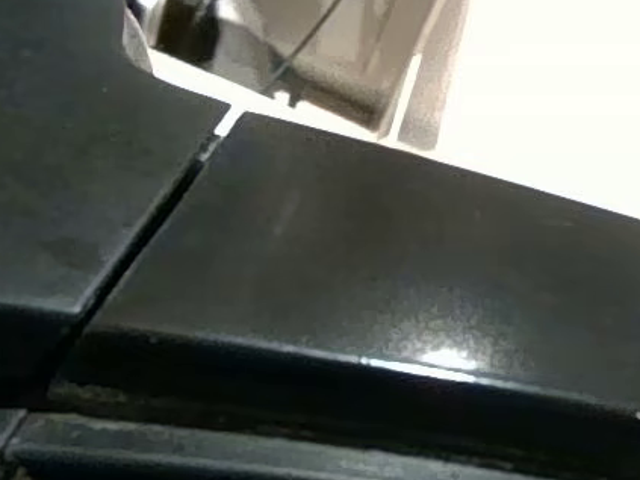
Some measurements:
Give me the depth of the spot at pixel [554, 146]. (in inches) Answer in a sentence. The camera sees the spot at pixel [554, 146] at a depth of 21.3 inches.
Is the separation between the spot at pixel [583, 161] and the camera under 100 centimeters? Yes.
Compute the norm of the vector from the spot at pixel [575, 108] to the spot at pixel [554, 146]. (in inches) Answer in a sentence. The segment joining the spot at pixel [575, 108] and the spot at pixel [554, 146] has a length of 1.9 inches.
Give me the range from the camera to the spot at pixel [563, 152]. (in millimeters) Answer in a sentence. The spot at pixel [563, 152] is at a depth of 541 millimeters.
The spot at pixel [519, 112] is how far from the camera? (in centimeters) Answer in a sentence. The z-distance from the camera to the spot at pixel [519, 112] is 55.6 centimeters.
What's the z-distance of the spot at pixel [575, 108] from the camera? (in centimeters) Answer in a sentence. The distance between the lens and the spot at pixel [575, 108] is 57.7 centimeters.
